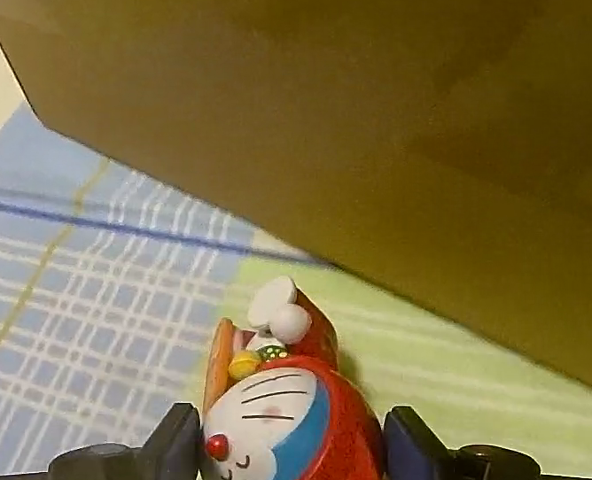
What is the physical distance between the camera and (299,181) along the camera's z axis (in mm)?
193

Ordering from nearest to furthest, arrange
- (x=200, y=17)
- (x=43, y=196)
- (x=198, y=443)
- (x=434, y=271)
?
(x=198, y=443) < (x=200, y=17) < (x=434, y=271) < (x=43, y=196)

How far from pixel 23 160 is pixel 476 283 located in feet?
0.668

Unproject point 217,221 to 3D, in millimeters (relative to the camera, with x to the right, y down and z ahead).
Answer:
(-28, -7, 240)

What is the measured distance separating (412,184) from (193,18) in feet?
0.229

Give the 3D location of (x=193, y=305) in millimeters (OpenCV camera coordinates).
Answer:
(-34, 22, 219)

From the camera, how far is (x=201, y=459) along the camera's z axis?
12.2cm

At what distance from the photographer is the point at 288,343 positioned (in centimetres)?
14.3

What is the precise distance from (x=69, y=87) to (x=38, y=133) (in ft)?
0.190

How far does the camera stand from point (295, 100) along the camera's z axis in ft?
0.539

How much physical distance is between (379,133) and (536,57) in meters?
0.050

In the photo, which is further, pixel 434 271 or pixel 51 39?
pixel 51 39

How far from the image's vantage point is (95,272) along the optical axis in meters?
0.234

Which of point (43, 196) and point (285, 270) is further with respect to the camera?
point (43, 196)

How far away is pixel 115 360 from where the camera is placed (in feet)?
0.688

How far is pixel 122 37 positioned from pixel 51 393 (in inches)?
4.56

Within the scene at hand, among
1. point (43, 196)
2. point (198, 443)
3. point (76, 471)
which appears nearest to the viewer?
point (76, 471)

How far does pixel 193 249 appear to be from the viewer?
23.4 centimetres

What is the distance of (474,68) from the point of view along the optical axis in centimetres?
12.2

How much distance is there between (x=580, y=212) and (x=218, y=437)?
88mm

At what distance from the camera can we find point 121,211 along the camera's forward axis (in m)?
0.250

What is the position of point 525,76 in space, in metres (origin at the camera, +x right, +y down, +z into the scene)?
(0.043, -0.031, 0.116)
